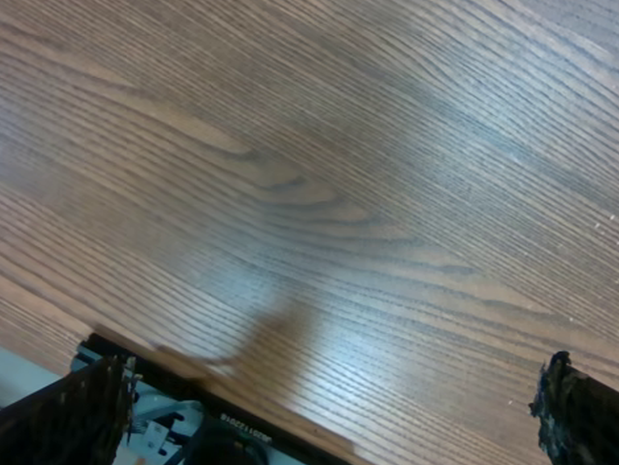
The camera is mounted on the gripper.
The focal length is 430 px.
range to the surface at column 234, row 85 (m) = 0.300
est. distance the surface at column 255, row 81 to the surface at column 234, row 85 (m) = 0.015
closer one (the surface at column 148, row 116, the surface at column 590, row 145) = surface at column 590, row 145
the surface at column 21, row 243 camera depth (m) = 0.363
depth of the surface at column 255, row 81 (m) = 0.297
